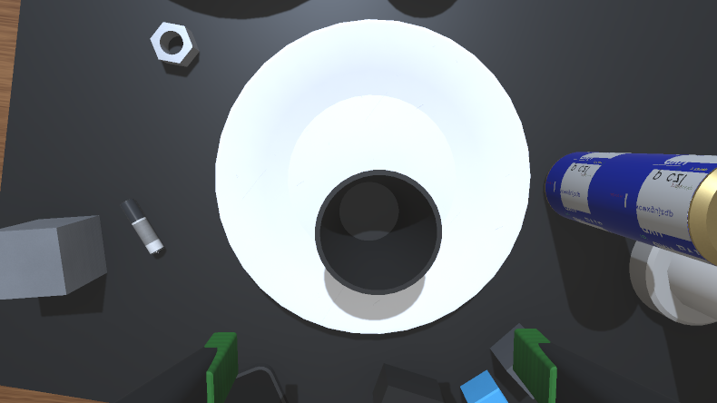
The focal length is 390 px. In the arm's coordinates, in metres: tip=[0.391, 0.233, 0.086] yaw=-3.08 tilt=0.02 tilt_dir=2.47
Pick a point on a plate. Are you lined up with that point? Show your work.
Plate: pixel (364, 123)
Where the gripper would land: (357, 245)
Offset right in the picture ≈ 0.006 m
Offset up in the picture ≈ 0.089 m
Picture right, in the arm's axes = (cos(yaw), sin(yaw)) = (cos(-3.08), sin(-3.08)) = (-0.998, -0.062)
Picture up, in the arm's axes = (-sin(yaw), cos(yaw)) = (0.062, -0.998)
Move = offset right × picture right + offset up × picture up = 0.006 × (-0.998, -0.062) + 0.089 × (0.062, -0.998) = (0.000, -0.089) m
Target = tip + move = (0.391, 0.233) + (0.000, -0.089) = (0.391, 0.144) m
Length of the move = √(0.000² + (-0.089)²) = 0.089 m
Lined up (within 0.02 m)? 0.089 ≥ 0.02, so no
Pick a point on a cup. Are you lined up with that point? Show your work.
Cup: pixel (378, 232)
Where the gripper would land: (357, 245)
Offset right in the picture ≈ 0.016 m
Offset up in the picture ≈ 0.006 m
Picture right, in the arm's axes = (cos(yaw), sin(yaw)) = (cos(-3.08), sin(-3.08)) = (-0.998, -0.062)
Picture up, in the arm's axes = (-sin(yaw), cos(yaw)) = (0.062, -0.998)
Move = offset right × picture right + offset up × picture up = 0.016 × (-0.998, -0.062) + 0.006 × (0.062, -0.998) = (-0.016, -0.007) m
Target = tip + move = (0.391, 0.233) + (-0.016, -0.007) = (0.375, 0.226) m
Length of the move = √((-0.016)² + (-0.007)²) = 0.017 m
Lined up (within 0.02 m)? 0.017 < 0.02, so yes
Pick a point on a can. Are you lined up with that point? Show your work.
Can: pixel (653, 200)
Where the gripper would land: (357, 245)
Offset right in the picture ≈ 0.147 m
Offset up in the picture ≈ 0.044 m
Picture right, in the arm's axes = (cos(yaw), sin(yaw)) = (cos(-3.08), sin(-3.08)) = (-0.998, -0.062)
Picture up, in the arm's axes = (-sin(yaw), cos(yaw)) = (0.062, -0.998)
Move = offset right × picture right + offset up × picture up = 0.147 × (-0.998, -0.062) + 0.044 × (0.062, -0.998) = (-0.144, -0.053) m
Target = tip + move = (0.391, 0.233) + (-0.144, -0.053) = (0.247, 0.180) m
Length of the move = √((-0.144)² + (-0.053)²) = 0.153 m
Lined up (within 0.02 m)? 0.153 ≥ 0.02, so no
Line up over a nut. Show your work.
Nut: pixel (164, 40)
Where the gripper would land: (357, 245)
Offset right in the picture ≈ -0.136 m
Offset up in the picture ≈ 0.149 m
Picture right, in the arm's axes = (cos(yaw), sin(yaw)) = (cos(-3.08), sin(-3.08)) = (-0.998, -0.062)
Picture up, in the arm's axes = (-sin(yaw), cos(yaw)) = (0.062, -0.998)
Move = offset right × picture right + offset up × picture up = -0.136 × (-0.998, -0.062) + 0.149 × (0.062, -0.998) = (0.145, -0.140) m
Target = tip + move = (0.391, 0.233) + (0.145, -0.140) = (0.536, 0.093) m
Length of the move = √(0.145² + (-0.140)²) = 0.202 m
Already lined up (within 0.02 m)? 0.202 ≥ 0.02, so no
